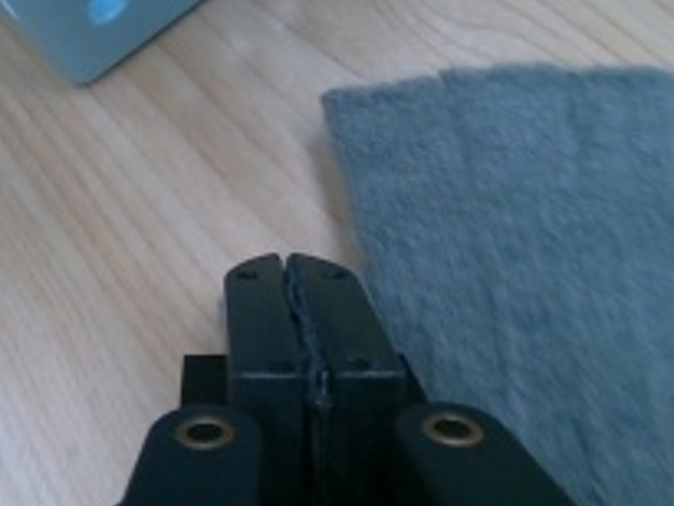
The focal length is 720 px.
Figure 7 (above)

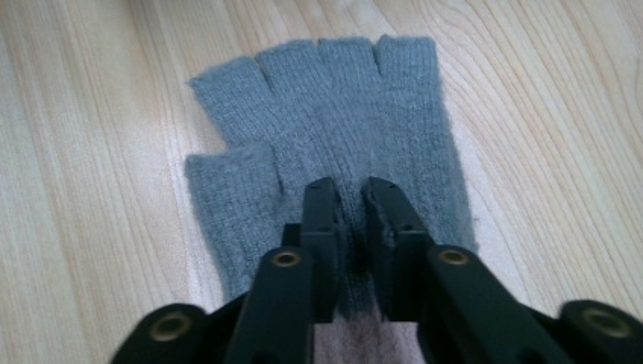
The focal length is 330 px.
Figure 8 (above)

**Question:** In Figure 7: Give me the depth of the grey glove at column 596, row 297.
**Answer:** The grey glove at column 596, row 297 appears at a camera distance of 14.3 cm.

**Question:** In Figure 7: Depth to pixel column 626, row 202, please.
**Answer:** As far as I can tell, pixel column 626, row 202 is 15.0 cm from the camera.

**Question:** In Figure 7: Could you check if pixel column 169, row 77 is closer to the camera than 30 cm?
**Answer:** yes

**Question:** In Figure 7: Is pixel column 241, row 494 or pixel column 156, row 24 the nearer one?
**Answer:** Of pixel column 241, row 494 and pixel column 156, row 24, the lower depth value goes to pixel column 241, row 494.

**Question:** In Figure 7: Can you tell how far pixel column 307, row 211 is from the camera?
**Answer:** Seen from the camera, pixel column 307, row 211 lies at a depth of 14.5 cm.

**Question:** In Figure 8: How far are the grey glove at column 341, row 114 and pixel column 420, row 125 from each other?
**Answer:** A straight line from the grey glove at column 341, row 114 to pixel column 420, row 125 would be 3.2 cm long.

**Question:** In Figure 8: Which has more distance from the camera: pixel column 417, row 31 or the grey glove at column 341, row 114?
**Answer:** For the grey glove at column 341, row 114 versus pixel column 417, row 31, the deeper object is pixel column 417, row 31.

